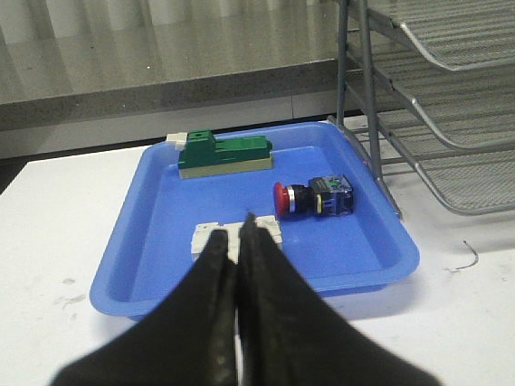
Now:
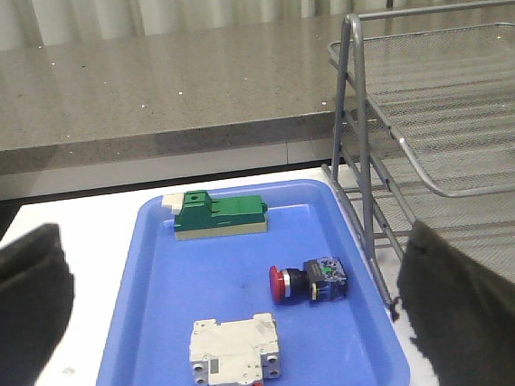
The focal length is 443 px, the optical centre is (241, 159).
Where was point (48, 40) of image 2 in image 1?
[59, 33]
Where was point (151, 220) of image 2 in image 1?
[155, 162]
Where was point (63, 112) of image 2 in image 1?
[71, 76]
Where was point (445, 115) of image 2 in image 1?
[449, 28]
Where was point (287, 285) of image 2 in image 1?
[292, 199]
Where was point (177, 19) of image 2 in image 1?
[184, 9]
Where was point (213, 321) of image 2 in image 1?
[215, 223]
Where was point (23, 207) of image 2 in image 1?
[28, 164]
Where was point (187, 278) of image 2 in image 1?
[191, 206]
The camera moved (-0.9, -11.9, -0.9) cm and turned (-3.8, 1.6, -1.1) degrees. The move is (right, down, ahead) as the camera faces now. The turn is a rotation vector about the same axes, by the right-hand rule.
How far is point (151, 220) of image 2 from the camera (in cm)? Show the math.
In image 1: (155, 162)
Lens distortion: small
Corrected for the turn = (155, 162) rotated by (3.8, -1.6, 1.1) degrees = (142, 131)
Shift in y = 131 - 220 = -89 px
Pixels from centre = 131 - 159 = -28 px
Depth = (focal length · move down - pixels from centre · move ahead) / shift = (443 · (-11.9) - (-28) · (-0.9)) / (-89) = (-5271.7 - 25.2) / (-89) = -5296.9 / (-89) = 59.5 cm
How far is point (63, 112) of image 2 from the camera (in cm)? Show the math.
In image 1: (71, 76)
Lens distortion: small
Corrected for the turn = (71, 76) rotated by (3.8, -1.6, 1.1) degrees = (56, 41)
Shift in y = 41 - 112 = -71 px
Pixels from centre = 41 - 159 = -118 px
Depth = (focal length · move down - pixels from centre · move ahead) / shift = (443 · (-11.9) - (-118) · (-0.9)) / (-71) = (-5271.7 - 106.2) / (-71) = -5377.9 / (-71) = 75.7 cm
